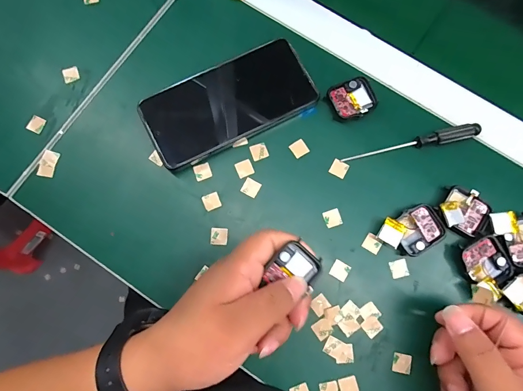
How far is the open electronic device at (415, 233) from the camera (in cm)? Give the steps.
Edges: (392, 246), (438, 215)
Real size across the line of sight ≈ 5.0 cm
Apparent size = √((438 - 392)² + (246 - 215)²) = 55 px
Focal length ≈ 330 px
Distance = focal length · real size / apparent size = 330 · 5.0 / 55 = 30.0 cm
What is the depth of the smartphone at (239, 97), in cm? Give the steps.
Edges: (151, 140), (305, 69)
Real size across the line of sight ≈ 16.5 cm
Apparent size = √((305 - 151)² + (140 - 69)²) = 170 px
Distance = focal length · real size / apparent size = 330 · 16.5 / 170 = 32.0 cm
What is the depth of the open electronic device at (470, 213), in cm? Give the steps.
Edges: (443, 202), (488, 217)
Real size across the line of sight ≈ 4.3 cm
Apparent size = √((488 - 443)² + (217 - 202)²) = 47 px
Distance = focal length · real size / apparent size = 330 · 4.3 / 47 = 30.2 cm
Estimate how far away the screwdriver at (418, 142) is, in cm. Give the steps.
Edges: (340, 160), (481, 127)
Real size across the line of sight ≈ 13.8 cm
Apparent size = √((481 - 340)² + (160 - 127)²) = 145 px
Distance = focal length · real size / apparent size = 330 · 13.8 / 145 = 31.4 cm
